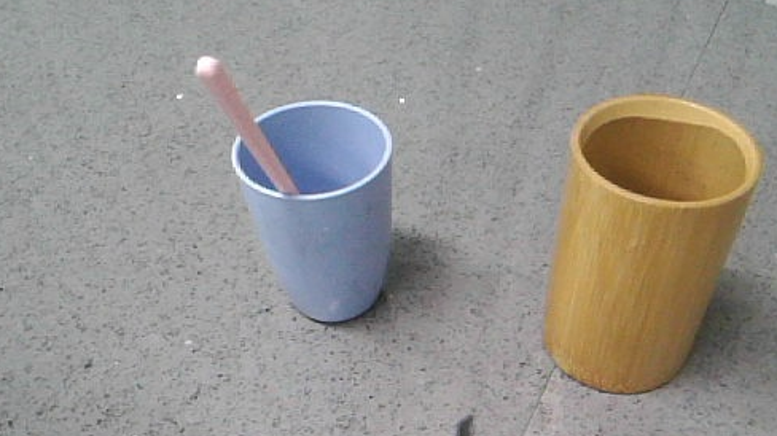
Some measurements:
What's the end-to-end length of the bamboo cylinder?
Roughly 14.9 centimetres.
